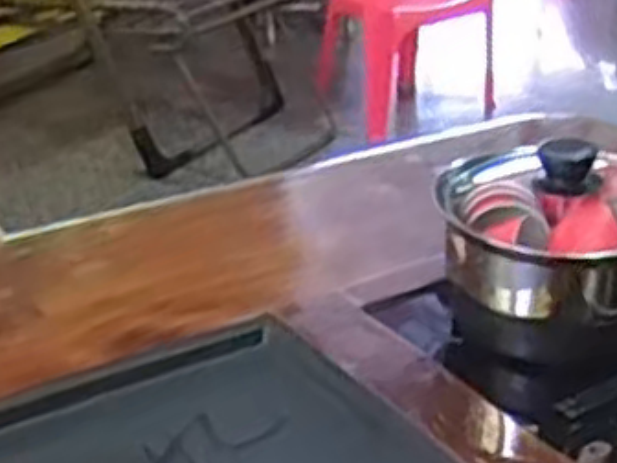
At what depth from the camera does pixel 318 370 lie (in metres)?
0.710

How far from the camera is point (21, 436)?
2.173 feet

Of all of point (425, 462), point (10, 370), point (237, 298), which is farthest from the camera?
point (237, 298)

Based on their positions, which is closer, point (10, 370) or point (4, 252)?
point (10, 370)

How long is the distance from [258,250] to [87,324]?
14.2 centimetres

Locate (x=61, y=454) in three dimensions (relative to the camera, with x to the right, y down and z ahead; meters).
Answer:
(-0.135, 0.124, 0.653)

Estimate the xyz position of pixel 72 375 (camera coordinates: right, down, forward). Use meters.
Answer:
(-0.140, 0.088, 0.713)

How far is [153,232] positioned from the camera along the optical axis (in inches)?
34.09

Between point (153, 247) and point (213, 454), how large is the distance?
0.737 ft

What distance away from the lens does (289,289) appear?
0.786 meters

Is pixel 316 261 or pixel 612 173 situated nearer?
pixel 612 173

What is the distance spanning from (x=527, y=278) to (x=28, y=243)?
1.211 feet

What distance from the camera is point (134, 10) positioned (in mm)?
2867

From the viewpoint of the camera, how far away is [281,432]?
0.665 metres

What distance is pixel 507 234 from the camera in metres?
0.690

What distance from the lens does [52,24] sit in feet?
9.477

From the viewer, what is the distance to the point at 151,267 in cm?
81.3

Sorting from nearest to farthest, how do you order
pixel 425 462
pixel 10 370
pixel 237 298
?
pixel 425 462 < pixel 10 370 < pixel 237 298

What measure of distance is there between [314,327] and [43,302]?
0.579ft

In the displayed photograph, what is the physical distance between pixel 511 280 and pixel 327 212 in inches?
8.55

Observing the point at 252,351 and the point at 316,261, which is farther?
the point at 316,261

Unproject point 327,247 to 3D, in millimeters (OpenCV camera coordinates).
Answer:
(15, 12, 839)

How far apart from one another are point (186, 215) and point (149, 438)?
0.867 feet
